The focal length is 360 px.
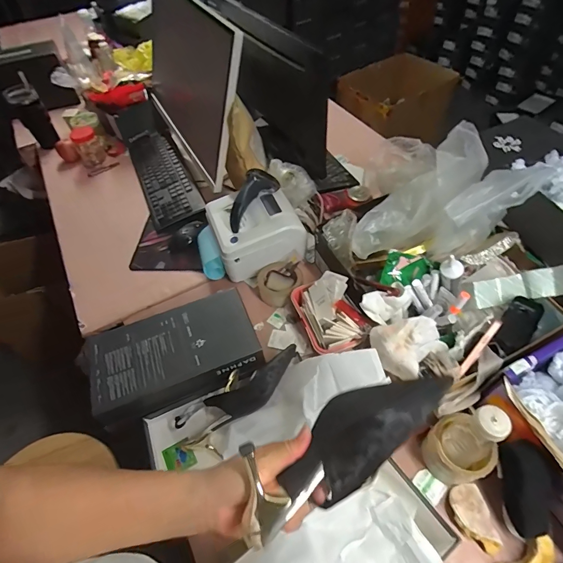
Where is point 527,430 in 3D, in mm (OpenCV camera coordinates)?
(345, 208, 498)

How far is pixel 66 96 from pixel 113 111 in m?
0.28

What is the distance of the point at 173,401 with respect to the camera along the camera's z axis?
0.62m

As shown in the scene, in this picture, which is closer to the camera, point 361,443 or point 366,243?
point 361,443

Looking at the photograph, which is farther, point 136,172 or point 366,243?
point 136,172

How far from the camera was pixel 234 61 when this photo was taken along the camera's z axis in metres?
0.67

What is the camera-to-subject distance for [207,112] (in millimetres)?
1035

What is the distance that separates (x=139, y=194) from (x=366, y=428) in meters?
1.02

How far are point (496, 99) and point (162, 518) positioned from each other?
2.87 meters

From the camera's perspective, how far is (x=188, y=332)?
0.65 metres

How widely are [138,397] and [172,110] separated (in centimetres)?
86.7

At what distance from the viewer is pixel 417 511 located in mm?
510

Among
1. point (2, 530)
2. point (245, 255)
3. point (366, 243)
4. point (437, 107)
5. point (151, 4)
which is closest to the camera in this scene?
point (2, 530)

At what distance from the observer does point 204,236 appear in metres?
0.85

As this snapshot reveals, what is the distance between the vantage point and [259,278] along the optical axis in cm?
79.6

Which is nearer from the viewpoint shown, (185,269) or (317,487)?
(317,487)

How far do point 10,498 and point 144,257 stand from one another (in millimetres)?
673

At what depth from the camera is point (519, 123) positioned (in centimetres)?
101.8

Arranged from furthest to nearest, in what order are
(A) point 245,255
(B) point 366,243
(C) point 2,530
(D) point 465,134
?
(A) point 245,255 > (B) point 366,243 > (D) point 465,134 > (C) point 2,530

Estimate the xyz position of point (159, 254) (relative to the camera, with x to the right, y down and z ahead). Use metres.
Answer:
(-0.312, -0.070, 0.911)

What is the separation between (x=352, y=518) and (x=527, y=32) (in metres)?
2.77

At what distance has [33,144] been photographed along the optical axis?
1.16 meters

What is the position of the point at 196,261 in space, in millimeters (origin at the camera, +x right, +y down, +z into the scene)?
(-206, -50, 865)
